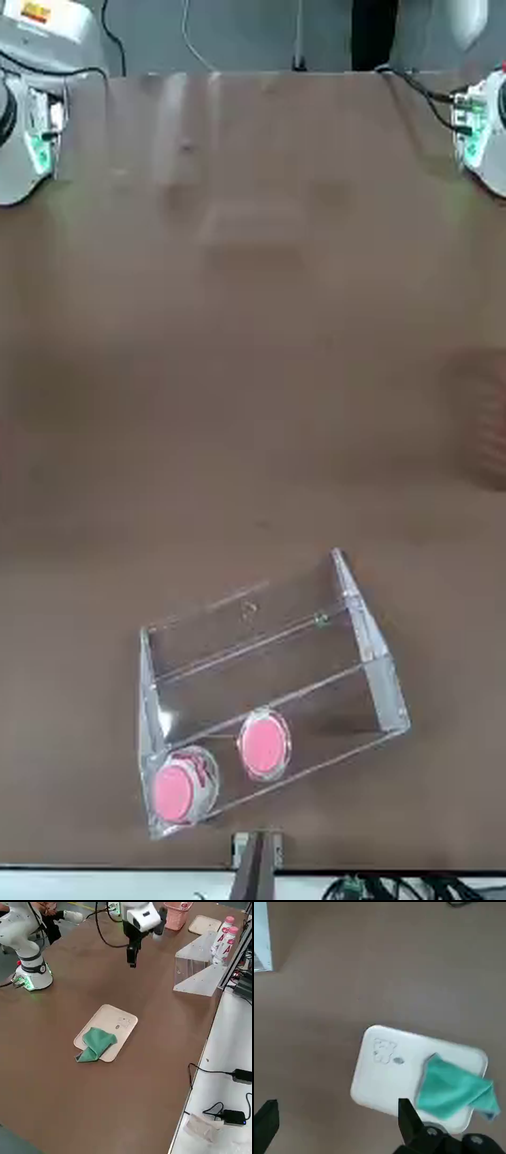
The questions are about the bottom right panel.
Tell me how much farther the gripper must advance to line up with the green cloth at (453, 1089).
1. 3.7 centimeters 2. 15.0 centimeters 3. 30.4 centimeters 4. 7.4 centimeters
3
Can you see if the green cloth at (453, 1089) is left of the fingertips?
1. Yes 2. No
2
